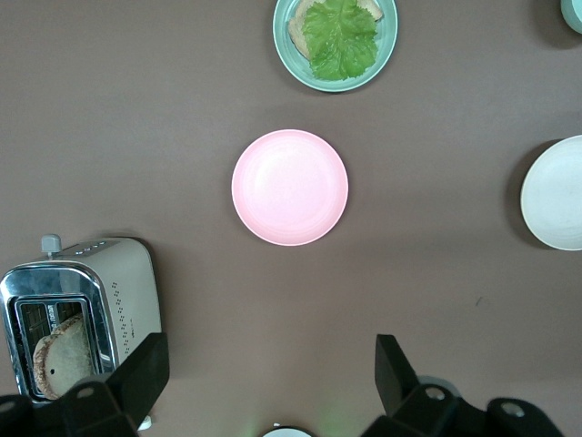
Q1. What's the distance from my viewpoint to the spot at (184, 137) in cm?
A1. 61.6cm, roughly.

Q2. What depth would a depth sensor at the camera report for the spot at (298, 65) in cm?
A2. Roughly 57.8cm.

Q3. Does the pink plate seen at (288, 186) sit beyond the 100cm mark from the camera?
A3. No.

